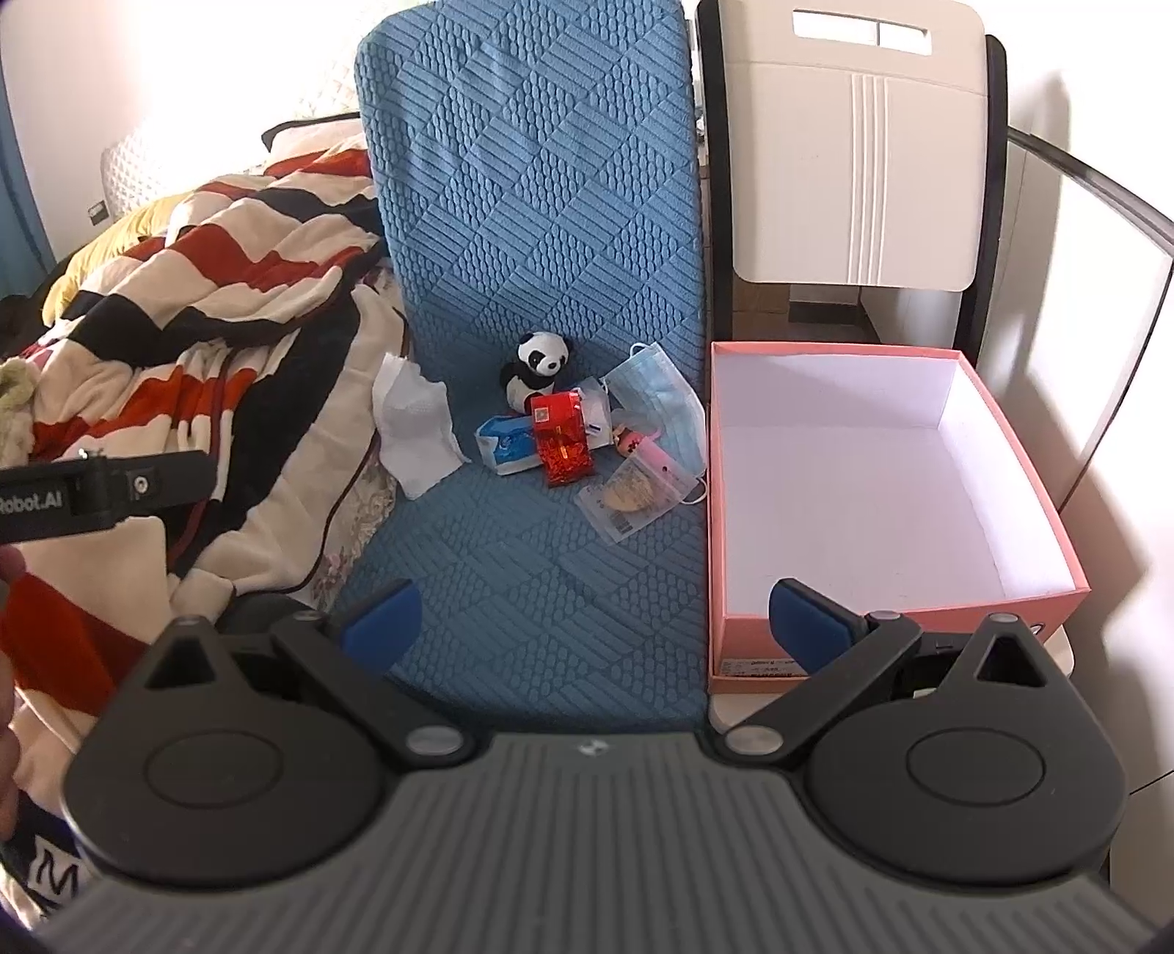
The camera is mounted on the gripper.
Which horizontal direction does the tissue pack take toward the pink box at (879, 468) in this image, right or left?
Options: left | right
right
Against the panda plush, is the pink box at (879, 468) positioned right or left in this shot?
Options: right | left
right
Pretend the robot grabs the red packet and brings it to the pink box at (879, 468). Does the gripper carry it left or right in the frame?
Options: right | left
right
To get to the pink box at (879, 468) in this view, which way must the face mask slide, left or right?
Options: left | right
right
Is the panda plush more than 2.7 centimeters wide from edge to edge?
Options: Yes | No
Yes
Is the red packet too wide to be grasped by fingers that can open only to 9 centimeters?
Options: Yes | No
No
